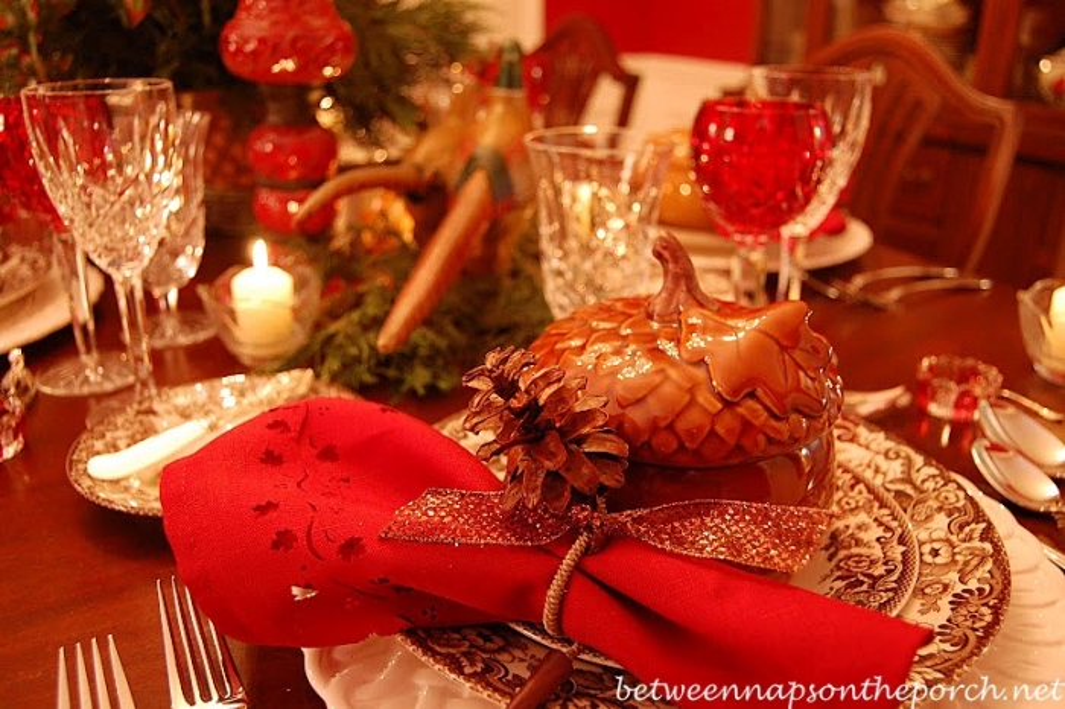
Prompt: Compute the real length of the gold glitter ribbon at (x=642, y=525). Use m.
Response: close to 0.168 meters

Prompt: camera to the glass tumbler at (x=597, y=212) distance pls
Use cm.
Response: 80.6 centimeters from the camera.

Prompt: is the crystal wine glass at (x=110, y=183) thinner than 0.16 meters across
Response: yep

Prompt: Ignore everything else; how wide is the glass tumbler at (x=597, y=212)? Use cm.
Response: Looks like 7.1 centimeters.

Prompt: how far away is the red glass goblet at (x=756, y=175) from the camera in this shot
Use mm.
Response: 801 millimeters.

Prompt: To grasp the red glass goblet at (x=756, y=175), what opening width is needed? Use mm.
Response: Probably around 74 millimeters.

